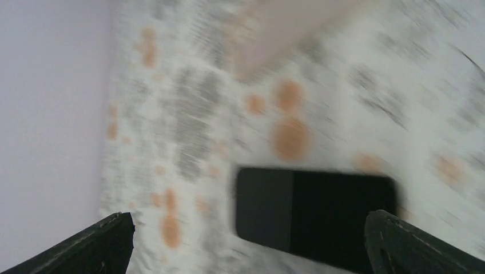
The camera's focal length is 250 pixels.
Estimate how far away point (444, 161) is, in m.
0.150
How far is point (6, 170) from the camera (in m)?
0.405
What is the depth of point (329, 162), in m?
0.198
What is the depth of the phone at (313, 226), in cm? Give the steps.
True size ~ 7.0 cm
Edge pixels: (311, 259), (318, 171)
Apparent size = sqrt((318 - 311)**2 + (259 - 171)**2) = 88 px
Distance = focal length * true size / apparent size = 250 * 7.0 / 88 = 19.9 cm
